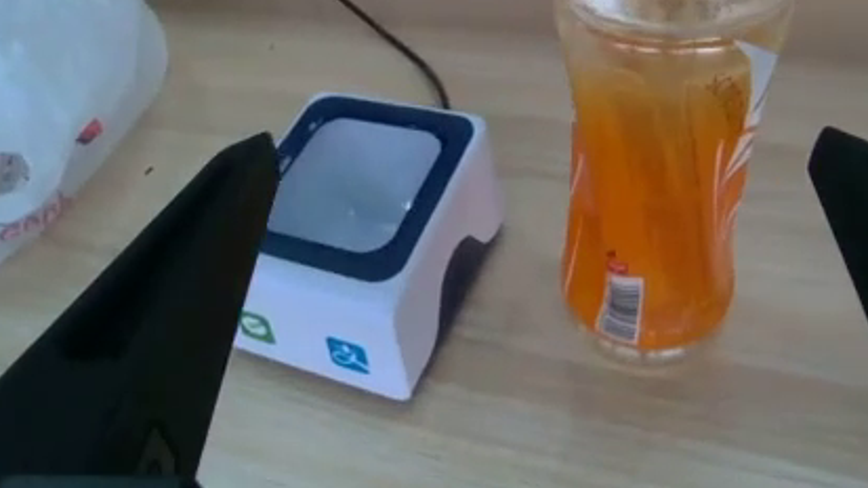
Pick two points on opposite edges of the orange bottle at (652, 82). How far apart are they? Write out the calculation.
Actual span ~ 5.6 cm
Opposite edges: (570, 82), (768, 82)
Span in the image = 768 - 570 = 198 px
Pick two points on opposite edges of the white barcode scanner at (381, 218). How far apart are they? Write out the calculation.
Actual span ~ 12.4 cm
Opposite edges: (346, 384), (406, 106)
Span in the image = sqrt((406 - 346)**2 + (384 - 106)**2) = 284 px
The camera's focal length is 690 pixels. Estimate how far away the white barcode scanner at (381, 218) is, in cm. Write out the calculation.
Depth = focal length * actual span / span in the image = 690 * 12.4 / 284 = 30.1 cm
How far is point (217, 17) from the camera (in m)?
0.554
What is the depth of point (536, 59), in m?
0.465
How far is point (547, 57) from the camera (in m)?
0.466
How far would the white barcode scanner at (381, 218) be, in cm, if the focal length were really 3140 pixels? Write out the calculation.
Depth = focal length * actual span / span in the image = 3140 * 12.4 / 284 = 137.1 cm
